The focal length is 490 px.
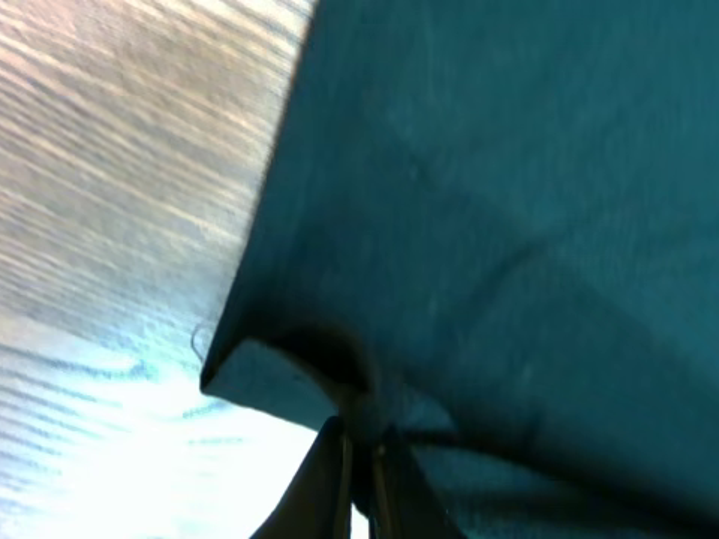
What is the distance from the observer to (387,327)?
0.695ft

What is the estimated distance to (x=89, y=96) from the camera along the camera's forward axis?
174 millimetres

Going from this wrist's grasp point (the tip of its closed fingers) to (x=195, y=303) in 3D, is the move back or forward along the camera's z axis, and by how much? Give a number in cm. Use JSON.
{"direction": "forward", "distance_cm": 10.1}

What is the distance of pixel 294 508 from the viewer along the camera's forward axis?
2.40 inches

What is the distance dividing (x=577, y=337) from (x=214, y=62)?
19.3cm

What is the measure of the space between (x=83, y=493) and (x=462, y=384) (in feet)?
0.566

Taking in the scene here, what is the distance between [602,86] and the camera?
0.658ft

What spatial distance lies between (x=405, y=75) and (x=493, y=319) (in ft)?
0.361

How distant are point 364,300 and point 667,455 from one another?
0.179 metres

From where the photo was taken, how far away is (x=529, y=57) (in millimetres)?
193

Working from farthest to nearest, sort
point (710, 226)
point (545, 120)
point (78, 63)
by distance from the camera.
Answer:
point (710, 226), point (545, 120), point (78, 63)

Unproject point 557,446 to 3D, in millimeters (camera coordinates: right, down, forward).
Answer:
(97, 87, 235)

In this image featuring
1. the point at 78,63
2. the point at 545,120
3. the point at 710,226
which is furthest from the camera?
the point at 710,226

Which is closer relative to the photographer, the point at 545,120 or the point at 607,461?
the point at 545,120

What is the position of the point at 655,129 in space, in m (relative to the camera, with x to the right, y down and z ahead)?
(0.128, -0.061, 0.208)

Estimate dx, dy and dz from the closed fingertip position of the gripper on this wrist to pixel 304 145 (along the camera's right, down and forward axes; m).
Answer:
(-0.021, -0.082, 0.094)

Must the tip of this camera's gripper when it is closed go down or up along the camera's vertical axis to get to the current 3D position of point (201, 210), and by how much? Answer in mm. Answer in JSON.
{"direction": "up", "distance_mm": 57}

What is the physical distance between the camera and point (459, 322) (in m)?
0.215

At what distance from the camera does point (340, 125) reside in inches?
7.49

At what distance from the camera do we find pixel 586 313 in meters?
0.222

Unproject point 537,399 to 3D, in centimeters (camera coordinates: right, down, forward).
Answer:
(8.4, 6.1, 22.8)

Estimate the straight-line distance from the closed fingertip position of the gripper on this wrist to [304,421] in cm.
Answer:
12.6

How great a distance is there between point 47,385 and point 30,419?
0.057 ft

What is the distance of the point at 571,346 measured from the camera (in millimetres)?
224

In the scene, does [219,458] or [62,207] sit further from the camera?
[219,458]

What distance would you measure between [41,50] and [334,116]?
0.104 m

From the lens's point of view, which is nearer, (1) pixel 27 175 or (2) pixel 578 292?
(1) pixel 27 175
